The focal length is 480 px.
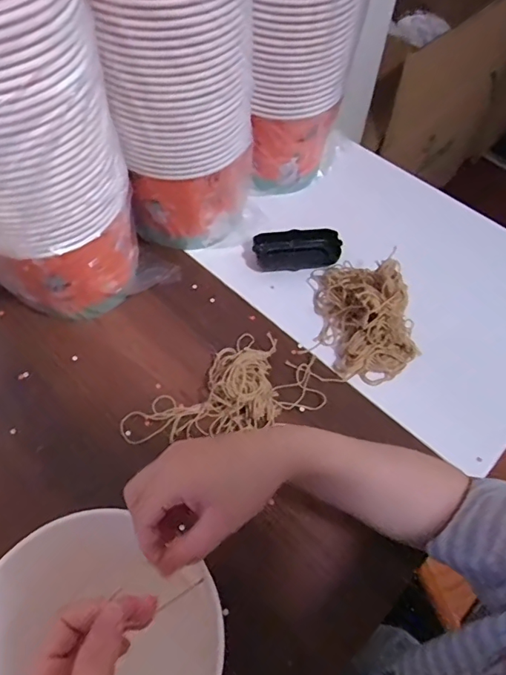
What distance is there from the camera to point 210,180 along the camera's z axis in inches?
21.08

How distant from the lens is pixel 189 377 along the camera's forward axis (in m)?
0.55

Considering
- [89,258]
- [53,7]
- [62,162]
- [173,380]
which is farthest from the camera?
[173,380]

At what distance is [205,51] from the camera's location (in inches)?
16.46

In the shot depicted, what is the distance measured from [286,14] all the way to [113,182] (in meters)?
0.25

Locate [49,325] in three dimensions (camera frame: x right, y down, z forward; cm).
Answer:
(-24.8, -1.5, 58.3)

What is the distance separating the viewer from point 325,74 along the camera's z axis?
1.818 feet

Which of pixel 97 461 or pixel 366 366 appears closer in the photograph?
pixel 97 461

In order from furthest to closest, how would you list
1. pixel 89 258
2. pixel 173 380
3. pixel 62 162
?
pixel 173 380
pixel 89 258
pixel 62 162

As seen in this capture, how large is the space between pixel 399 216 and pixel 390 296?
32.2 cm

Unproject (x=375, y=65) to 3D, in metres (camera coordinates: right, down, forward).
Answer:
(0.255, -0.569, 1.002)

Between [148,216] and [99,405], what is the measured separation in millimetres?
242

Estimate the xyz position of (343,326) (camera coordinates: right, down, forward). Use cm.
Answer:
(10.9, -1.4, 58.1)

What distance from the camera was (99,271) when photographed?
51.8 centimetres

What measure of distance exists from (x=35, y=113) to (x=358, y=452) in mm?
338

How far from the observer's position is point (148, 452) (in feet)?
1.63

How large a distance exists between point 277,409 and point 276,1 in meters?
0.41

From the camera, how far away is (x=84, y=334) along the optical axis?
1.900 feet

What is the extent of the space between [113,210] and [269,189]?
289mm

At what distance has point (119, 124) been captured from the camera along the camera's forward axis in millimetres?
467

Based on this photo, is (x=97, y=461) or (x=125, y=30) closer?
(x=125, y=30)

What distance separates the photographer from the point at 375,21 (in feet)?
3.06

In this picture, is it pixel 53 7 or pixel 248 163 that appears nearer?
pixel 53 7
